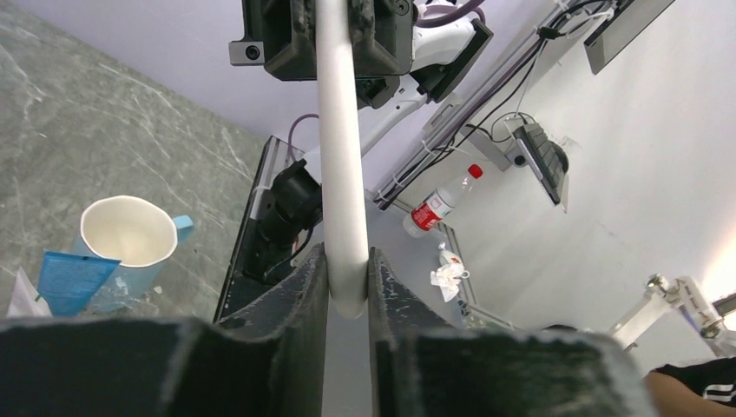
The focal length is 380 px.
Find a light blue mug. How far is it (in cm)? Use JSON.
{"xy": [131, 234], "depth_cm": 39.9}
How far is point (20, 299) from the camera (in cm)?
23.6
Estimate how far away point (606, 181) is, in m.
1.214
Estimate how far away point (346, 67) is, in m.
0.138
